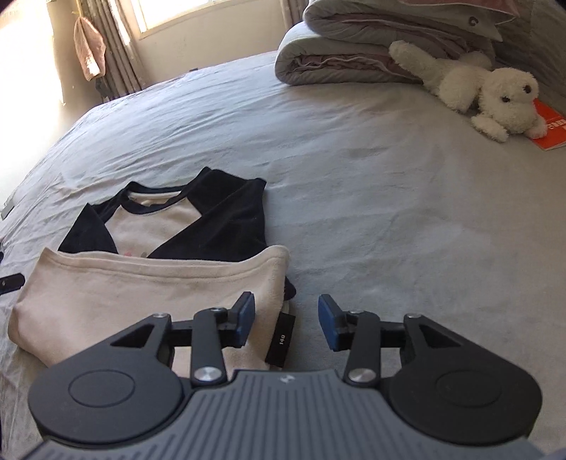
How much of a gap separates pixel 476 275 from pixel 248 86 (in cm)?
71.4

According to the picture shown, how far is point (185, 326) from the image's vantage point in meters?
0.087

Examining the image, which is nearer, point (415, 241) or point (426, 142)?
point (415, 241)

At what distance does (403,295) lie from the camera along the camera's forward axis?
0.600 ft

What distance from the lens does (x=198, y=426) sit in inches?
1.55

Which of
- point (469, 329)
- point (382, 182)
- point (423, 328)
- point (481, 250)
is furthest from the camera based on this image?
point (382, 182)

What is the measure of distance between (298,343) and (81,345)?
0.187m

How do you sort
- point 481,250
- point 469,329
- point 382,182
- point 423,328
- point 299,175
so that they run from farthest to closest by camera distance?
point 299,175 > point 382,182 > point 481,250 > point 469,329 > point 423,328

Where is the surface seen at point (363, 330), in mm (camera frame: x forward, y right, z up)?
(80, 26, -31)

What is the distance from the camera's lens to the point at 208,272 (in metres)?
0.176

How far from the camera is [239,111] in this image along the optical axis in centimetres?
51.0

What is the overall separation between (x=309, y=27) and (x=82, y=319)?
2.170 feet

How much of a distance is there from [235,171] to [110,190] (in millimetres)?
256

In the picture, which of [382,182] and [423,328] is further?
[382,182]

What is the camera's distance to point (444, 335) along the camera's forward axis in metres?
0.069

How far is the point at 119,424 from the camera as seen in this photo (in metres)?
0.034

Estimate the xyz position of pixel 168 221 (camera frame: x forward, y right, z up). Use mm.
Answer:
(290, -139, 16)

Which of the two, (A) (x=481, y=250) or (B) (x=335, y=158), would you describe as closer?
(A) (x=481, y=250)

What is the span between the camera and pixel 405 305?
17.7 cm

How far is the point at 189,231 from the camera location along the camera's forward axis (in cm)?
26.2

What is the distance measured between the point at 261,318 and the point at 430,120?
392 mm

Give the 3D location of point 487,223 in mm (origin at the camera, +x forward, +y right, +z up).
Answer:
(208, 205, 11)

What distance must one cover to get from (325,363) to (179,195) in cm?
26.2
